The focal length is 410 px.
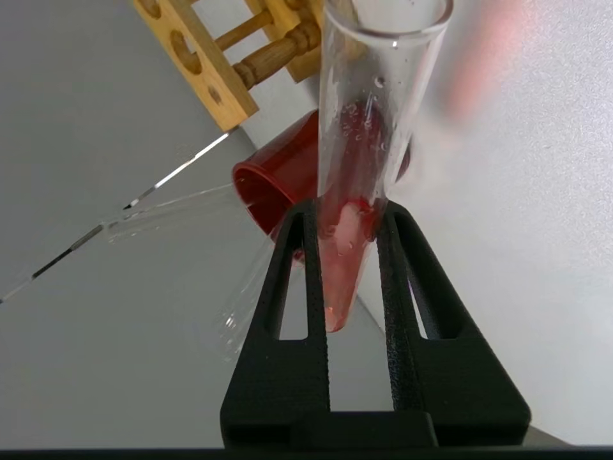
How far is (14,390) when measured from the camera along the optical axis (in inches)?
14.01

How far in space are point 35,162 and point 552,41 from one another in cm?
38.2

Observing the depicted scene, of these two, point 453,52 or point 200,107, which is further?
point 200,107

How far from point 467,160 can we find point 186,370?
34.1cm

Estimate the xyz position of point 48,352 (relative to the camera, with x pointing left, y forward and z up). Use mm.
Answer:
(228, 366, -109)

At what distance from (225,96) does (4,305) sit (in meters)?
0.29

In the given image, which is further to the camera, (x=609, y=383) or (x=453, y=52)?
(x=609, y=383)

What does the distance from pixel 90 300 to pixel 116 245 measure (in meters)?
0.06

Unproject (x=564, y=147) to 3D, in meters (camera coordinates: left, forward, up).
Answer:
(-0.120, 0.188, 0.038)

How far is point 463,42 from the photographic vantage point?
0.19 meters

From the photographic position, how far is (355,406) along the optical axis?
528mm

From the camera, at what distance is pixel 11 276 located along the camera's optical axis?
35.0cm

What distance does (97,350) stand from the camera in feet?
1.26

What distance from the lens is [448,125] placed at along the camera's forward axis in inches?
9.03

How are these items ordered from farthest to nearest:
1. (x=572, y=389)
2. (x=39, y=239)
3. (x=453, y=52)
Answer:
(x=39, y=239) → (x=572, y=389) → (x=453, y=52)

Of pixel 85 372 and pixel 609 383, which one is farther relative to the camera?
pixel 85 372

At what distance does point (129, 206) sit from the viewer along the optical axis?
390 millimetres

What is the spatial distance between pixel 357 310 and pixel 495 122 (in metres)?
0.35

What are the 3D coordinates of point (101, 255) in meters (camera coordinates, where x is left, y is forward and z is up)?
(0.189, 0.382, -0.023)

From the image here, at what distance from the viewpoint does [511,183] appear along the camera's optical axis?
22.5 cm

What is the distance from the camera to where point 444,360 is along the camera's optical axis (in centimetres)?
7.6

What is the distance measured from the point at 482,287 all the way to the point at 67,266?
353 mm

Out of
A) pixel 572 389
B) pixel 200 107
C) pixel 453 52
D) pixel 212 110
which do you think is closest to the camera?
pixel 453 52
